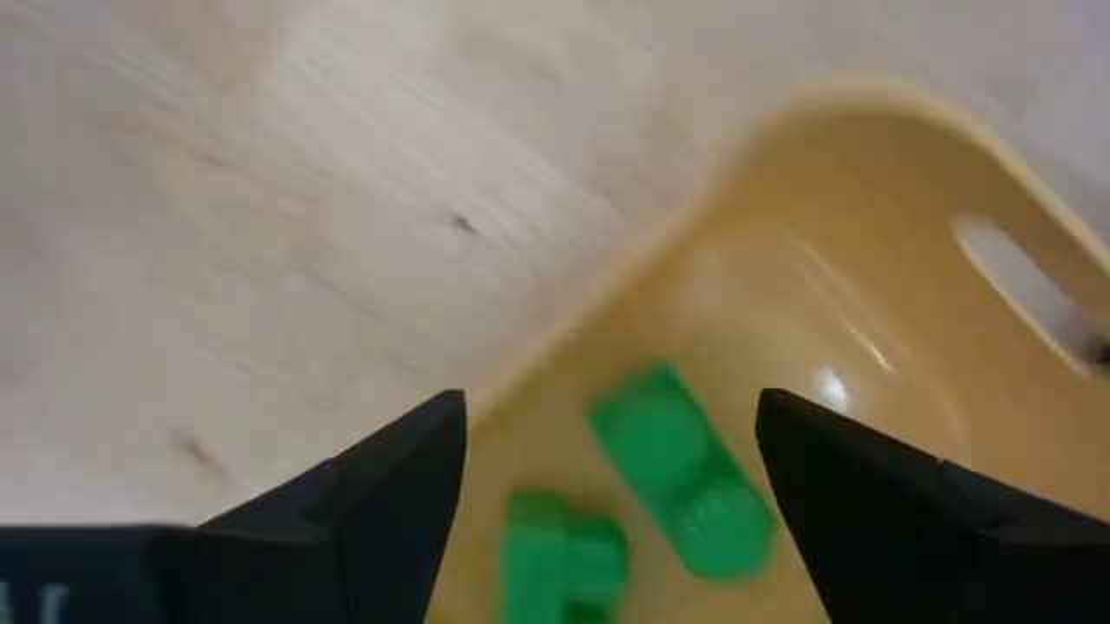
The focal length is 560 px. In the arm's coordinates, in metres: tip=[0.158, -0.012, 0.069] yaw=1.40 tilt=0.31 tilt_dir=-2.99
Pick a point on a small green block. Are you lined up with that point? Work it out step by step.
Small green block: at (672, 460)
Where the gripper would land: (614, 358)
Gap right in the picture: about 0.016 m
Gap up in the picture: about -0.024 m
Picture right, in the arm's axes = (cos(yaw), sin(yaw)) = (cos(1.40), sin(1.40)) = (0.170, 0.985)
Picture up, in the arm's axes = (-sin(yaw), cos(yaw)) = (-0.985, 0.170)
Move = gap right * picture right + gap up * picture up = 0.016 * (0.170, 0.985) + (-0.024) * (-0.985, 0.170) = (0.026, 0.012) m
New position = tip + move = (0.158, -0.012) + (0.026, 0.012) = (0.184, 0.000) m
Distance to move = sqrt(0.026^2 + 0.012^2) = 0.029 m
Lined up (within 0.02 m)? 0.029 >= 0.02, so no
